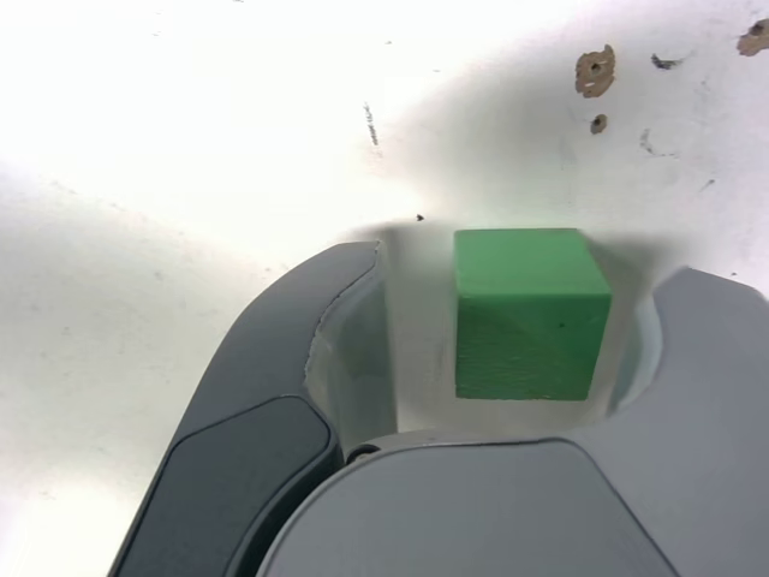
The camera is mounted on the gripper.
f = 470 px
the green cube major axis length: 0.05 meters
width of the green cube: 0.04 meters
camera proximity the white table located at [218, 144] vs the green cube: the green cube
